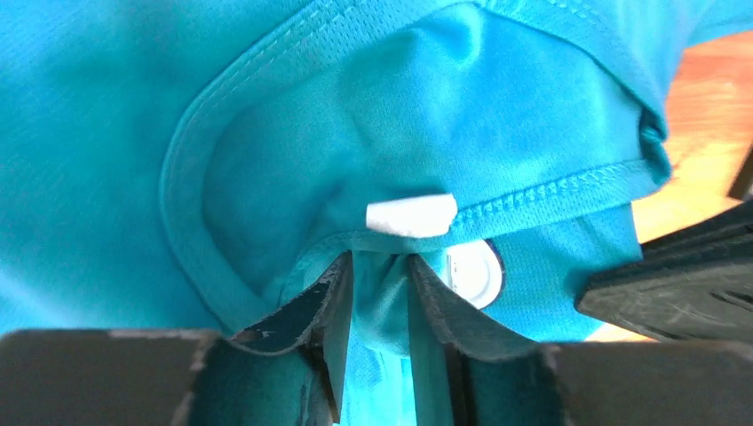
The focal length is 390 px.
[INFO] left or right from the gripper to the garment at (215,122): left
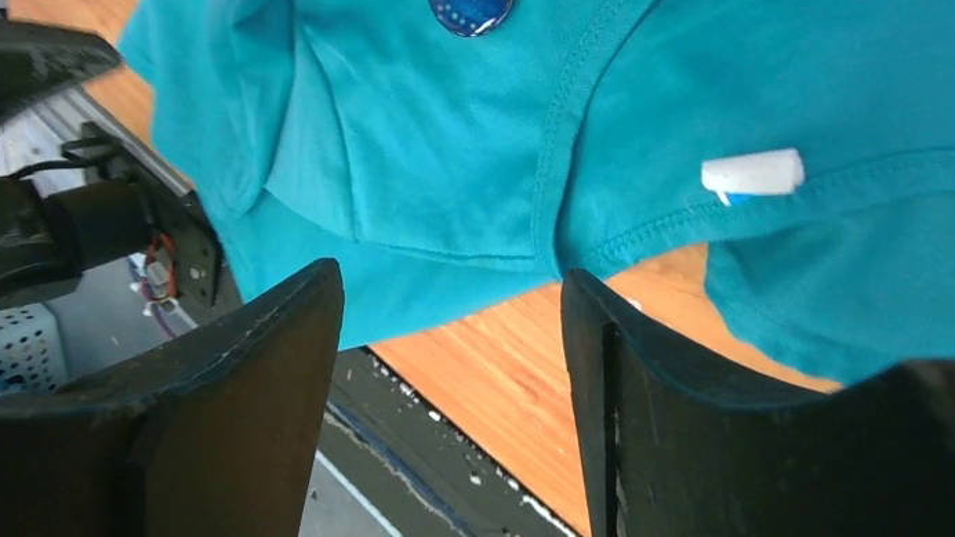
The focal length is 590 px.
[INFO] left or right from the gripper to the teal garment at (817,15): right
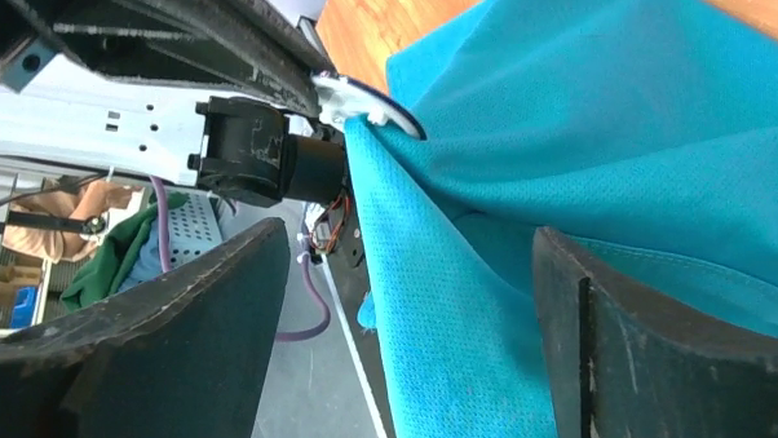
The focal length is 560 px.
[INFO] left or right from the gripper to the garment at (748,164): right
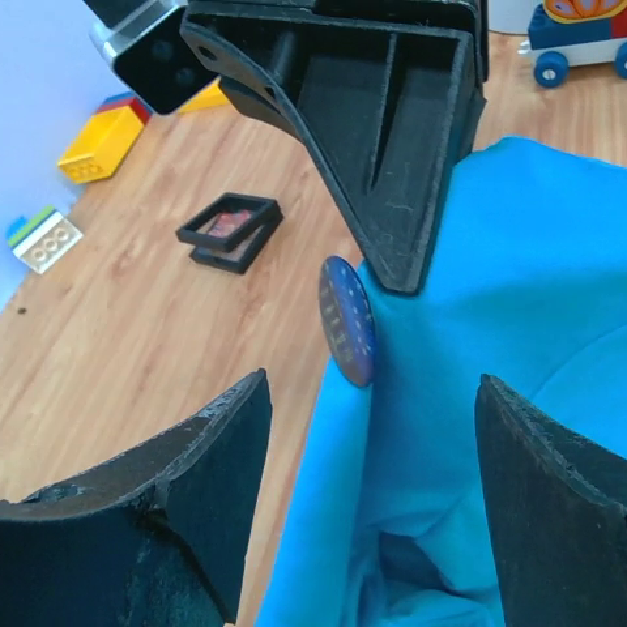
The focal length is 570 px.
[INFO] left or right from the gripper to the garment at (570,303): right
